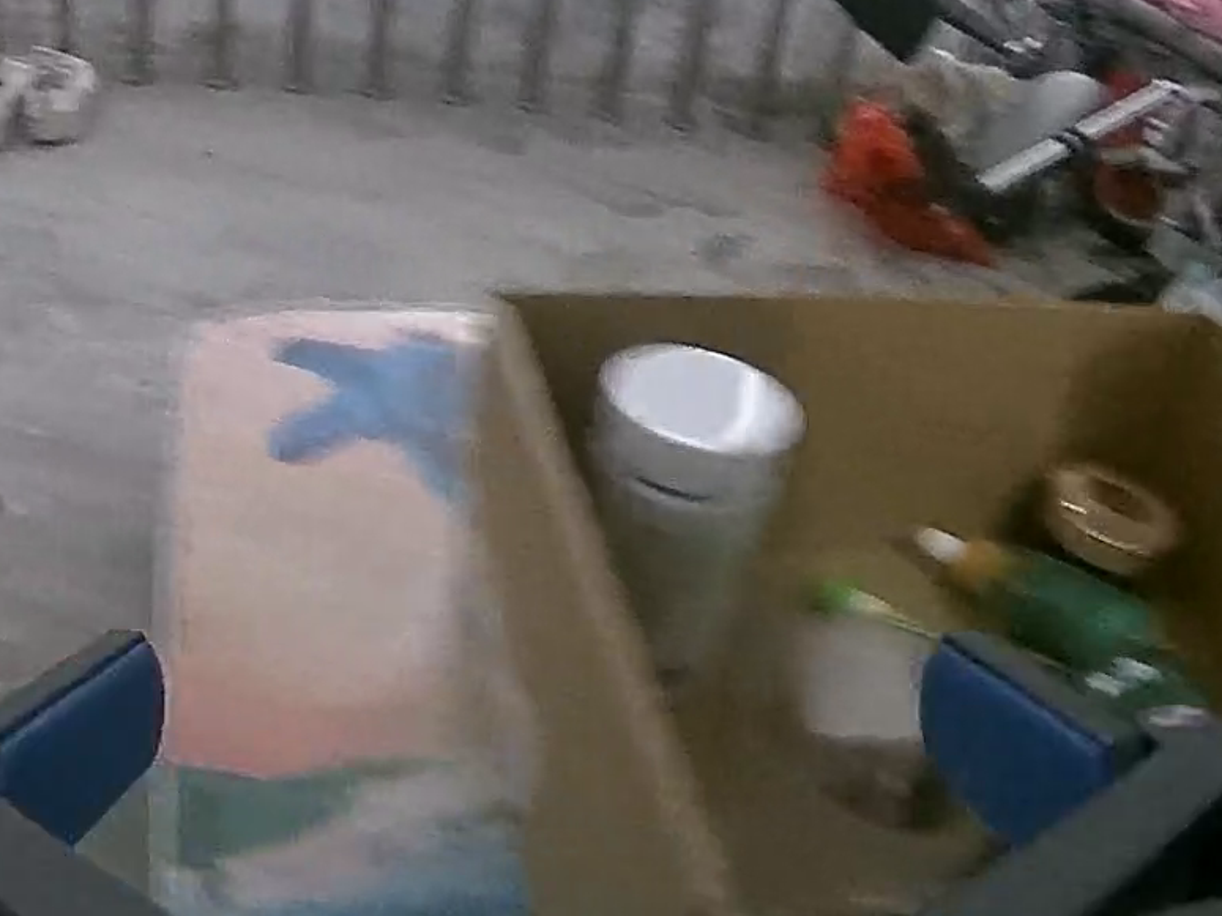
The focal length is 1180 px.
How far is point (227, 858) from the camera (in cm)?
30.2
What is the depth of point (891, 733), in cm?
34.5
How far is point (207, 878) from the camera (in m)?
0.30
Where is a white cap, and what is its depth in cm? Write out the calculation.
Pixel: (685, 420)
Edges: (602, 392), (787, 454)
Size in pixels = sqrt((787 - 602)^2 + (454 - 392)^2) = 195 px
Actual size: about 5.5 cm
Depth = focal length * actual size / size in pixels = 1180 * 5.5 / 195 = 33.3 cm
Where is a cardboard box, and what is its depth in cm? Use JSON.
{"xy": [685, 833], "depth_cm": 20.3}
